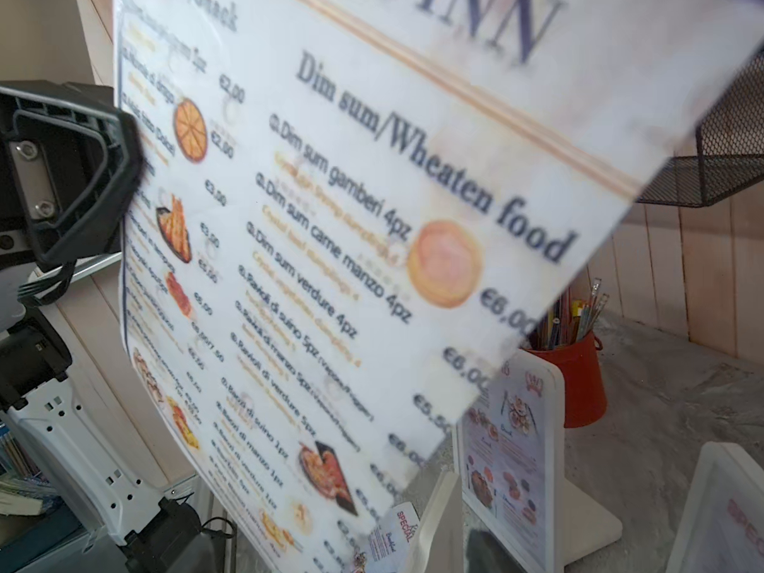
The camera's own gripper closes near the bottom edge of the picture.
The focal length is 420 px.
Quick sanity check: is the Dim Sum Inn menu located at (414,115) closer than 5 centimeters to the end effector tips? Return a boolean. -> False
